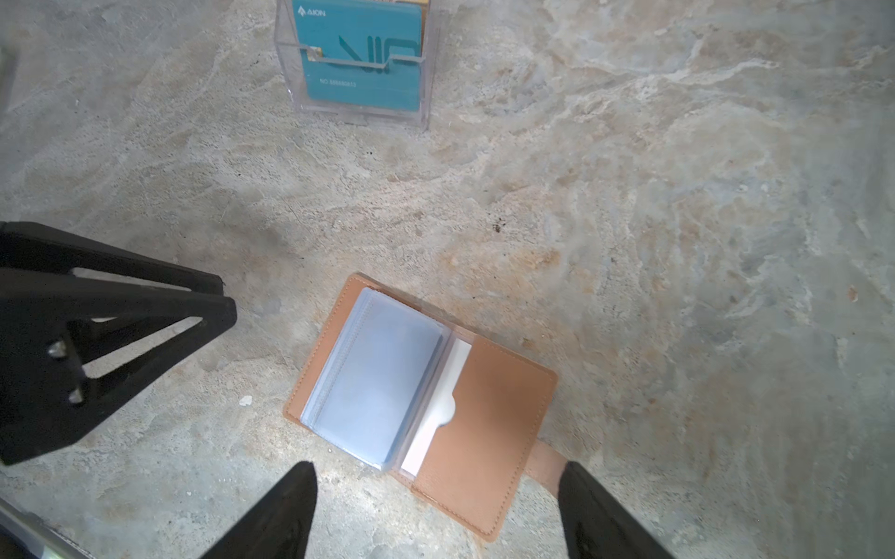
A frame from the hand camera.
In a 180-degree rotated copy of this photo, is the gripper to the left of the blue credit card located at [349, 30]? Yes
In an image editor, if I drag the blue credit card located at [349, 30] horizontally until it overlaps the gripper, which direction, left or right, do I drag? Right
